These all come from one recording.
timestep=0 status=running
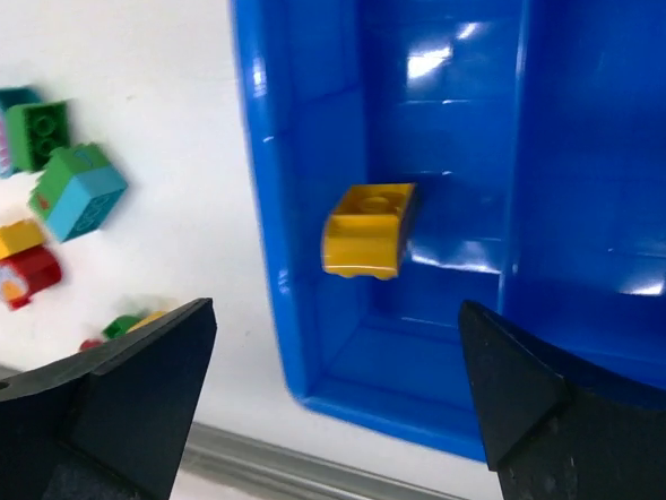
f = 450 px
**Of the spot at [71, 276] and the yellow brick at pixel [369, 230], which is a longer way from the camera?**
spot at [71, 276]

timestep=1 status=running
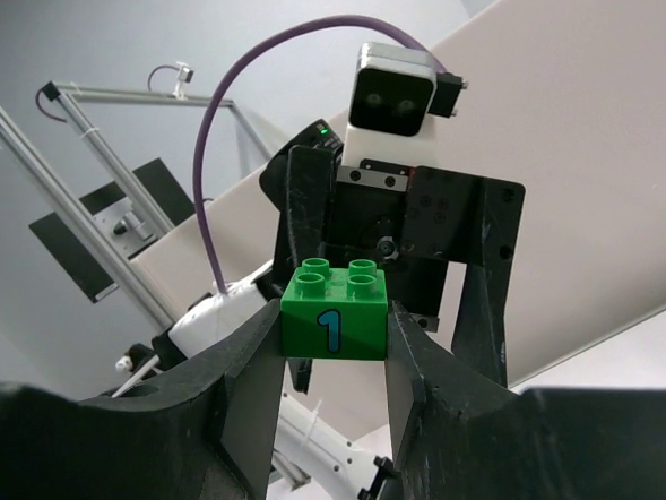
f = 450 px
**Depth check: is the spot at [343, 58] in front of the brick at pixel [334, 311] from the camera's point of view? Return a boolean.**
false

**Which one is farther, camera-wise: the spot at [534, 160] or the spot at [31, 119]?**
spot at [31, 119]

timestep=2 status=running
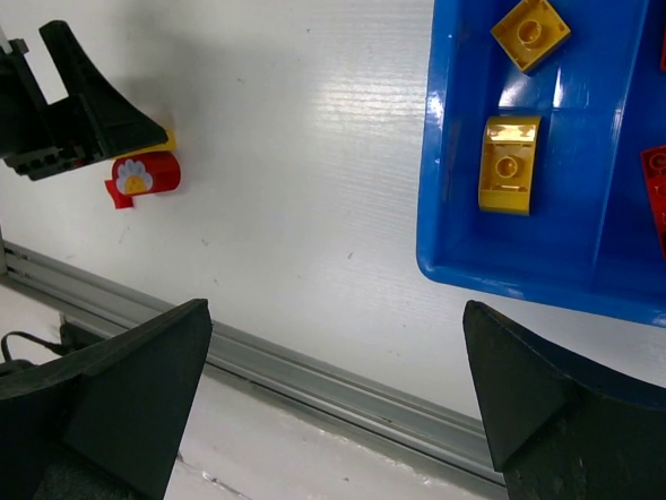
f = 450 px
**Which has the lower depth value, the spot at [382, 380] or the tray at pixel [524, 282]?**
tray at pixel [524, 282]

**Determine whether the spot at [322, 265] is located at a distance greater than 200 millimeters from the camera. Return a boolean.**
true

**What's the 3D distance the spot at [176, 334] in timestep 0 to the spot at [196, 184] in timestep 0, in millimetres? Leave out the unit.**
193

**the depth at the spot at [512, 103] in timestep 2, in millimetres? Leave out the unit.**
277

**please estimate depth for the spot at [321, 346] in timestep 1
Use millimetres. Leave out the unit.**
133

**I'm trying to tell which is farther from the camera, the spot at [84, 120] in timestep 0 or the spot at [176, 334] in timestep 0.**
spot at [84, 120] in timestep 0

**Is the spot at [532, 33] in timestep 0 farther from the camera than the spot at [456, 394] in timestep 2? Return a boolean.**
false

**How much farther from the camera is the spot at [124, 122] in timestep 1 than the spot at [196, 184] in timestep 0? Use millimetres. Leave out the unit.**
1878

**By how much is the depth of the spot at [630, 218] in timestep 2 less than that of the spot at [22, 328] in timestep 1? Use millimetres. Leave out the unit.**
2243

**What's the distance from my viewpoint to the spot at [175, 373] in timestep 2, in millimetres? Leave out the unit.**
124

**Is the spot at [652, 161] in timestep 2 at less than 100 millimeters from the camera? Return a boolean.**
false

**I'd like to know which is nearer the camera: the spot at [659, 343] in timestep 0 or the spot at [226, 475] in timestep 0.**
spot at [659, 343] in timestep 0

